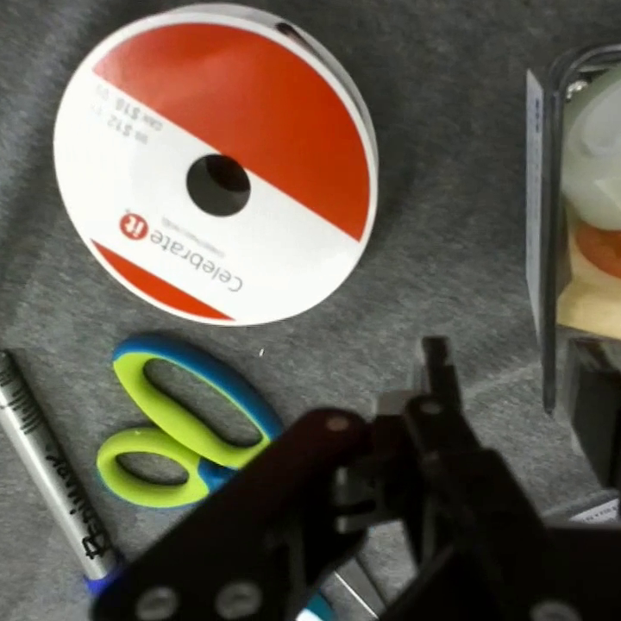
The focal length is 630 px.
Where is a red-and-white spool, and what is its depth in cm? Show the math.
Position in the image: (210, 83)
Opposite edges: (55, 164), (377, 164)
Span in the image = 377 − 55 = 322 px
Physical span ≈ 9.9 cm
Distance = focal length × physical span / span in the image = 630 × 9.9 / 322 = 19.4 cm
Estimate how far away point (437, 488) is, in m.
0.095
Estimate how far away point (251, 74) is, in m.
0.183
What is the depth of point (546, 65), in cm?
20.6
